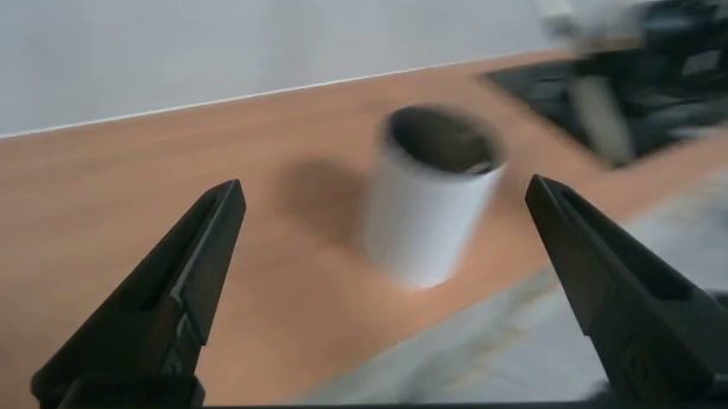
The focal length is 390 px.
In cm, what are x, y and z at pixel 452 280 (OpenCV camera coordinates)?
(12.6, 10.9, 56.2)

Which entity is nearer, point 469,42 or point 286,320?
point 286,320

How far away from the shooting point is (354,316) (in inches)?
19.60

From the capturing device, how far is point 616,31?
132.1cm

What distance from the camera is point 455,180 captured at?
0.41 meters

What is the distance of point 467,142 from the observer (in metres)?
0.46

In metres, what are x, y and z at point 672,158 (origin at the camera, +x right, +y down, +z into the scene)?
(0.724, -0.109, 0.914)

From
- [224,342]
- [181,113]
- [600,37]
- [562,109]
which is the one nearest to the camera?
[224,342]

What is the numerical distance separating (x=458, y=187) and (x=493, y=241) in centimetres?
26.2

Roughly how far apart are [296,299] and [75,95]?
54.1 centimetres

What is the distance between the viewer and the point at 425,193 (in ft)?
1.39

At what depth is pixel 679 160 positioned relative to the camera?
2.983 feet

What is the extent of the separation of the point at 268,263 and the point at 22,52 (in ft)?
1.65

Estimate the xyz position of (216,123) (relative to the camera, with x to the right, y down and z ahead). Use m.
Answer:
(-0.284, -0.155, 0.737)

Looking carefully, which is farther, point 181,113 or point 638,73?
point 638,73

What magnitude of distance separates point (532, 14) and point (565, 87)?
25.5 centimetres

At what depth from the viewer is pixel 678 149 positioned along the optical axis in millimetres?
948

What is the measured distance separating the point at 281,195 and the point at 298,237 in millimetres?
93

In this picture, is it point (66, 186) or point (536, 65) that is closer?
point (66, 186)

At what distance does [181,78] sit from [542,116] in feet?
2.70

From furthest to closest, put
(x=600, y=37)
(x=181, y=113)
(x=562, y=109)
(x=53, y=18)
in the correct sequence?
1. (x=600, y=37)
2. (x=562, y=109)
3. (x=181, y=113)
4. (x=53, y=18)

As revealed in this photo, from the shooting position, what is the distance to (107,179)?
594 mm

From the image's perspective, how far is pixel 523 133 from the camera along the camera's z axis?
0.90 metres
